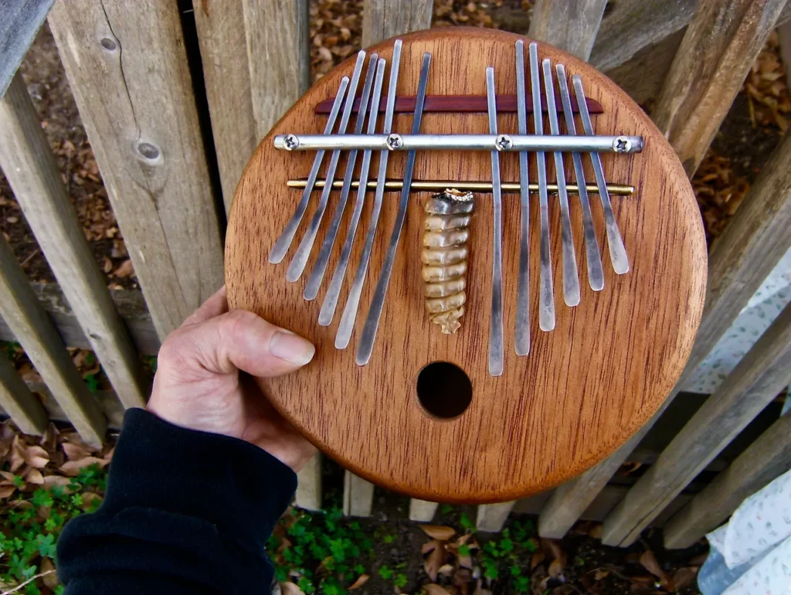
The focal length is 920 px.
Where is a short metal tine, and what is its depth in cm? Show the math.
Pixel: (395, 232)
Opposite edges: (362, 365), (429, 54)
Span in the image = √((429 - 362)² + (365 - 54)²) = 318 px
True span ≈ 13.9 cm
Depth = focal length × true span / span in the image = 920 × 13.9 / 318 = 40.2 cm
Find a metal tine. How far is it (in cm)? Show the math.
Pixel: (526, 212)
Opposite edges: (519, 39), (524, 353)
Span in the image = √((524 - 519)² + (353 - 39)²) = 314 px
True span ≈ 13.5 cm
Depth = focal length × true span / span in the image = 920 × 13.5 / 314 = 39.6 cm
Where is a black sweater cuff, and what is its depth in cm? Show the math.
Pixel: (198, 476)
Opposite edges: (113, 454), (290, 501)
Span in the image = √((290 - 113)² + (501 - 454)²) = 183 px
True span ≈ 9.3 cm
Depth = focal length × true span / span in the image = 920 × 9.3 / 183 = 46.8 cm
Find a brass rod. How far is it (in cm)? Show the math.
Pixel: (464, 185)
Opposite edges: (286, 183), (633, 190)
Span in the image = √((633 - 286)² + (190 - 183)²) = 347 px
True span ≈ 15.3 cm
Depth = focal length × true span / span in the image = 920 × 15.3 / 347 = 40.6 cm
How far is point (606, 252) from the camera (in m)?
0.403
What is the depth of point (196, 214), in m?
0.564
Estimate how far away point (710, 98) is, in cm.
46.6
